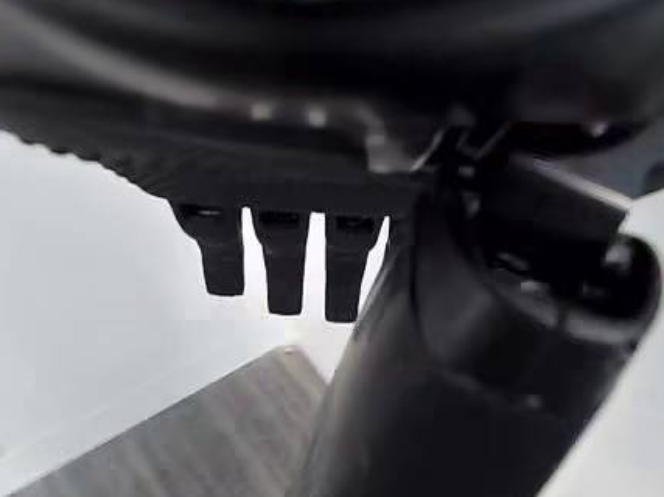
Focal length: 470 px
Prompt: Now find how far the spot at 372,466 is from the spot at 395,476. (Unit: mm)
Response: 4 millimetres

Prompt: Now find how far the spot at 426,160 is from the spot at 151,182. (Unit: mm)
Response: 45 millimetres

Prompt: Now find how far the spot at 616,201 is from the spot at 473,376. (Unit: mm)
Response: 28 millimetres

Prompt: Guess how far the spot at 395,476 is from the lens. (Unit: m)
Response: 0.063 metres

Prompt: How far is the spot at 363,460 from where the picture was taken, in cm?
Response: 6.4 centimetres

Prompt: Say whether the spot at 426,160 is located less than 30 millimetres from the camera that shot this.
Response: No

